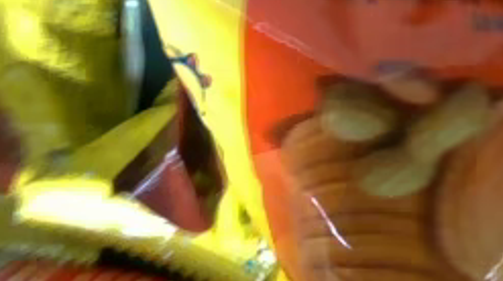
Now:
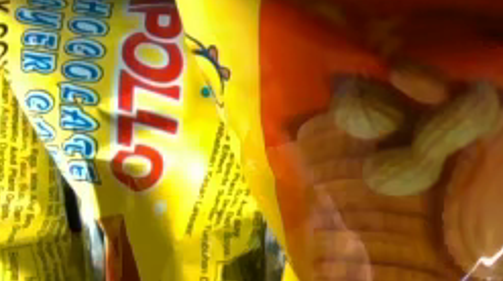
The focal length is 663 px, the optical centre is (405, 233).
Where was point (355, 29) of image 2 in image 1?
moved
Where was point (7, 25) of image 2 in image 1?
out of view
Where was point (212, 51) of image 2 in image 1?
moved
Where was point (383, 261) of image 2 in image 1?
moved
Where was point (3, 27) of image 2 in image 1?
out of view
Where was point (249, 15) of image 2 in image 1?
moved
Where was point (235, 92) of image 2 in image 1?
moved
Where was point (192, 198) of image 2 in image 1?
out of view
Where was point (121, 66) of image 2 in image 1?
out of view
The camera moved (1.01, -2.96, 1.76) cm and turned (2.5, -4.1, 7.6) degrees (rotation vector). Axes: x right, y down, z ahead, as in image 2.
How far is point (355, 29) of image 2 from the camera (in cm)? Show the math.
Same point in image 1: it moved, so can't triangulate
Estimated depth: about 7.2 cm
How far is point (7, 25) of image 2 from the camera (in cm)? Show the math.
Same point in image 1: out of view, so can't triangulate
Estimated depth: about 10.3 cm
